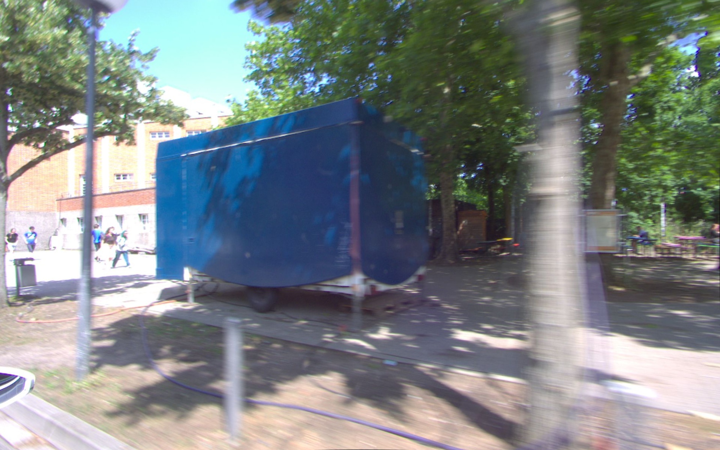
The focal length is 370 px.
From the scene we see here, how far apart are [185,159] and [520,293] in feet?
22.7

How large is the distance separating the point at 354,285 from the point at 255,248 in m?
1.85

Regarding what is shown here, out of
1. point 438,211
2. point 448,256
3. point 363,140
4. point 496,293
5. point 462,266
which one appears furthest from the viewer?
point 438,211

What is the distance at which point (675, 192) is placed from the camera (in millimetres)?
18927

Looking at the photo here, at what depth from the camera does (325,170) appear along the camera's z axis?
5.07 meters

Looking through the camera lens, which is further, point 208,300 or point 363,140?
point 208,300

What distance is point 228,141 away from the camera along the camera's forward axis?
20.2 feet

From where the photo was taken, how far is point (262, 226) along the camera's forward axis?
5.70m

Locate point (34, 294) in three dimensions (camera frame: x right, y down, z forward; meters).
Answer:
(-7.81, 1.44, 8.81)

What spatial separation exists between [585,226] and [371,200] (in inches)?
117

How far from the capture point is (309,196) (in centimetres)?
522

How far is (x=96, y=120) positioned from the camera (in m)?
3.49

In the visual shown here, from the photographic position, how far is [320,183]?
5125 millimetres

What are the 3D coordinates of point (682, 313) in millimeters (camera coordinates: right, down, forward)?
(4922, 1204, 5629)

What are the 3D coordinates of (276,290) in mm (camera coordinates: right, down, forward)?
(-1331, 896, 5864)

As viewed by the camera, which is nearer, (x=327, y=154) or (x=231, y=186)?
(x=327, y=154)

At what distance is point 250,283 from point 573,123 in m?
4.97

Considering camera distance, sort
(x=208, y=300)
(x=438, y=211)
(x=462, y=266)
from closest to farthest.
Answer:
(x=208, y=300) → (x=462, y=266) → (x=438, y=211)

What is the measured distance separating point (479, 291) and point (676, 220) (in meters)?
18.1

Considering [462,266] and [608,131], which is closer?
[608,131]

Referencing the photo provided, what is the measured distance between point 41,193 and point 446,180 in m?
33.2

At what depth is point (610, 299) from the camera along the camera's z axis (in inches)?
269

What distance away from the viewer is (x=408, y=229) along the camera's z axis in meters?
6.15
